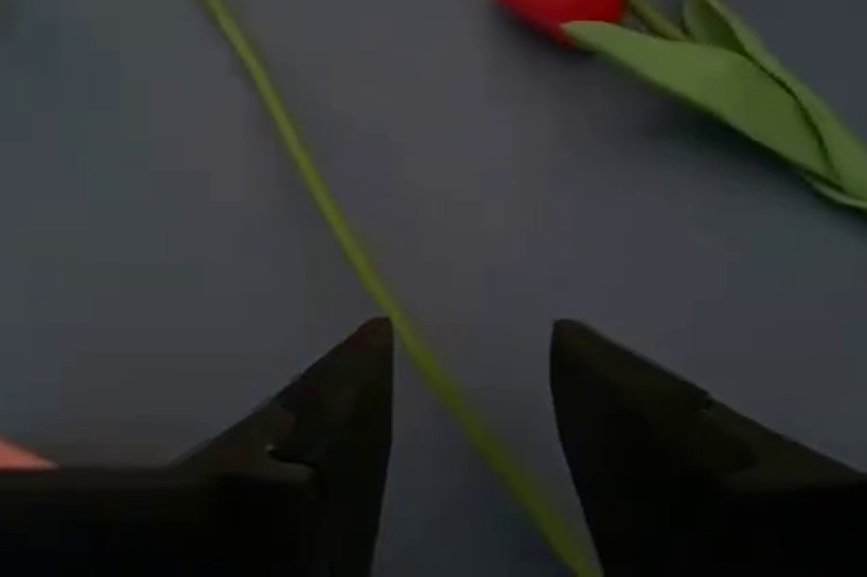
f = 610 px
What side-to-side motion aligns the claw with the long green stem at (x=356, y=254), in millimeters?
27 to the left

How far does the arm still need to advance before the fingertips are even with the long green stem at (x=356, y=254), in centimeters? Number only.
4.3

